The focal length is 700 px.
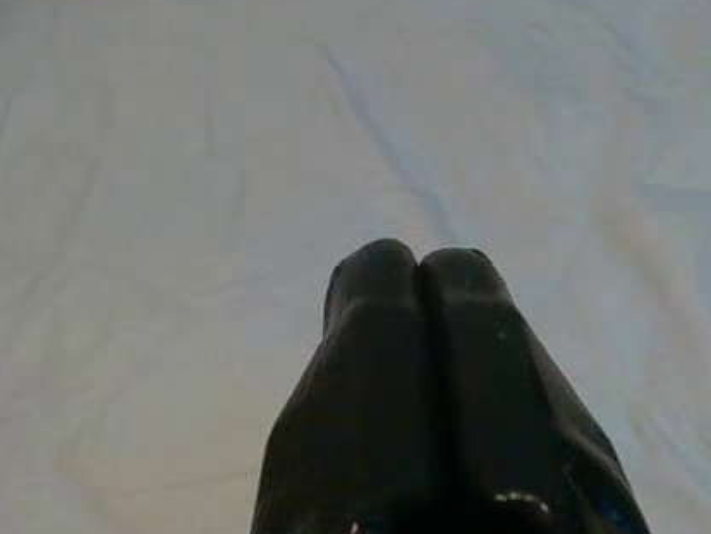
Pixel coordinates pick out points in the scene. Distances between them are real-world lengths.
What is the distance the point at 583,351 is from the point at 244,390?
0.14 metres

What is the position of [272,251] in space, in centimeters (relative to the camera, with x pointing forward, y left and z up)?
(37.1, 4.3, 0.8)

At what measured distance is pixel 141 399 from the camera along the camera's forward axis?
0.31m

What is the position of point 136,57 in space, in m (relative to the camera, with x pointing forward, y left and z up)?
(0.634, 0.200, 0.192)

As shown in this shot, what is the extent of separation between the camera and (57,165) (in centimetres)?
50.7

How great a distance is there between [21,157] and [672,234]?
1.508 ft

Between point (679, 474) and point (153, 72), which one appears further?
point (153, 72)

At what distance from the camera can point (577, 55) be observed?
45.3 centimetres

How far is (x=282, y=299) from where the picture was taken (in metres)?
0.34

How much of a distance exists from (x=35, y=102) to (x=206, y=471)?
1.511 feet

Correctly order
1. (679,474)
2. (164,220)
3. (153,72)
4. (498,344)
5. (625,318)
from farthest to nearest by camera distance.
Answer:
(153,72) > (164,220) > (625,318) > (679,474) > (498,344)

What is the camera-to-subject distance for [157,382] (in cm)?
31.7

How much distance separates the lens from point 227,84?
0.54 metres

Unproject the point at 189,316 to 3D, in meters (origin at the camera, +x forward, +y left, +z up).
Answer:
(0.346, 0.080, -0.024)

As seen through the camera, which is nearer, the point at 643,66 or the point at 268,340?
the point at 268,340

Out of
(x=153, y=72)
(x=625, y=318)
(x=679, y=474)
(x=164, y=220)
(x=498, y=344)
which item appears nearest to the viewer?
(x=498, y=344)

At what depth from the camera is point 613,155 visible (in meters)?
0.36

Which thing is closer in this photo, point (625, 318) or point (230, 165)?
point (625, 318)

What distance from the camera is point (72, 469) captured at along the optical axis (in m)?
0.29

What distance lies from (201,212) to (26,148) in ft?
0.71

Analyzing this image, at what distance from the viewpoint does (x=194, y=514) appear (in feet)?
0.86

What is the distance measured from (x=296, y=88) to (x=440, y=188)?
0.605ft

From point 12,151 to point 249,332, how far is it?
328mm
